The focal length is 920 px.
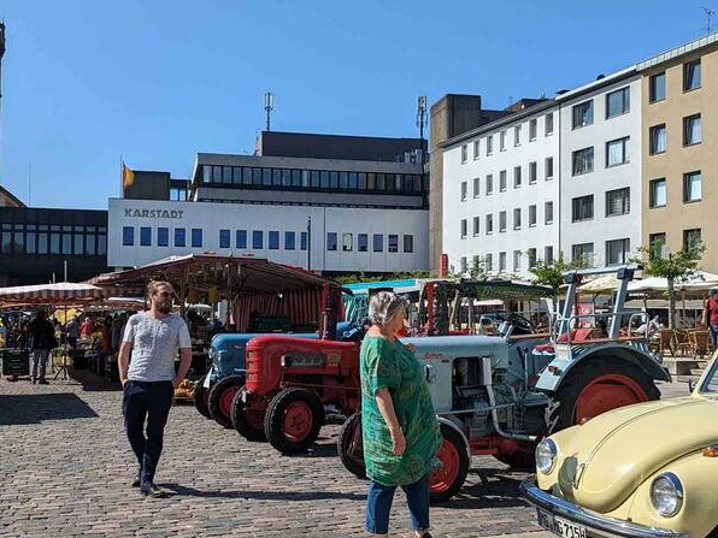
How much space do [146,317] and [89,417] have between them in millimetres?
6803

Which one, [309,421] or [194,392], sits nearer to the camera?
[309,421]

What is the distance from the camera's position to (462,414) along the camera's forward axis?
8.52 meters

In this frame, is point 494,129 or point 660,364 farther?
point 494,129

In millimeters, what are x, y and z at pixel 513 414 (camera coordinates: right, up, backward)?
(1516, -1427, -8966)

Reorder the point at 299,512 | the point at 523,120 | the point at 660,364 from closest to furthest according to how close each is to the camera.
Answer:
the point at 299,512 < the point at 660,364 < the point at 523,120

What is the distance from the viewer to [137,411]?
323 inches

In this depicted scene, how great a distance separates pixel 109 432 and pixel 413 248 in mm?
66430

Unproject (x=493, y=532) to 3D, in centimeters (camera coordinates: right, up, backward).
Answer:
(100, -197, -682)

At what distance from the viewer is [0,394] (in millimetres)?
18770

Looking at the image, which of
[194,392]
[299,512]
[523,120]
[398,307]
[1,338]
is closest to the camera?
[398,307]

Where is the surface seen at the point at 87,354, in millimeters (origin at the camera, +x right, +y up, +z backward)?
(-7744, -2438, -26082)

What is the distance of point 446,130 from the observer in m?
75.8

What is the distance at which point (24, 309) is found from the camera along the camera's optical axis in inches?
1464

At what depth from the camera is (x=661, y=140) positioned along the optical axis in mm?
50680

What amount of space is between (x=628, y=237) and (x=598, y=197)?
3.93 meters

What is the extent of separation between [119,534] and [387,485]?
7.36 feet

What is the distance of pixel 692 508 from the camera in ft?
16.0

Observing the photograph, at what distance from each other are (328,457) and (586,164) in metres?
49.9

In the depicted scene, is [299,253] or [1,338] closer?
[1,338]

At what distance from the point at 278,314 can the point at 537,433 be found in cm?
1307

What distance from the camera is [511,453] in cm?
893

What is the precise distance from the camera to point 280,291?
859 inches
